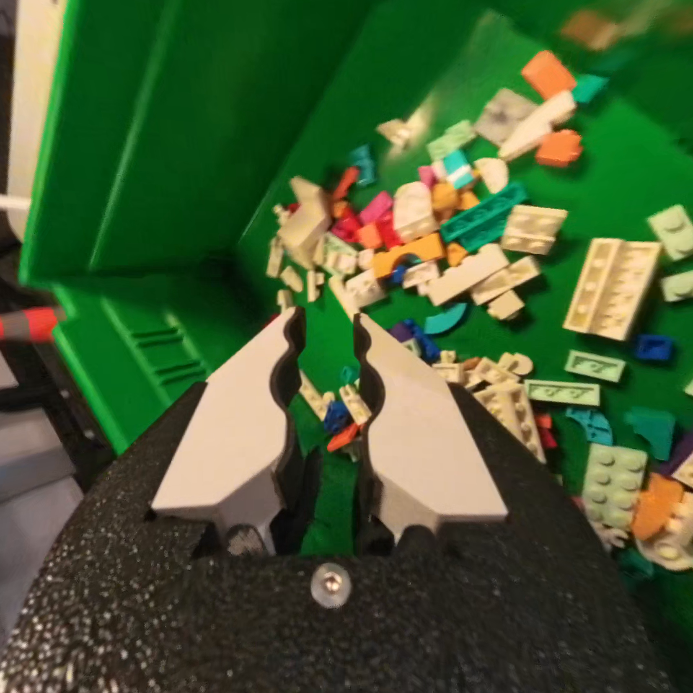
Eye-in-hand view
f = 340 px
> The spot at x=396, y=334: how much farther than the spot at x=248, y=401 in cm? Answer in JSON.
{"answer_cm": 7.6}
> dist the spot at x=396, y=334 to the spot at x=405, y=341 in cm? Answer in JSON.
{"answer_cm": 0.6}
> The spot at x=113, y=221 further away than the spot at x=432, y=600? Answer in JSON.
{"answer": true}
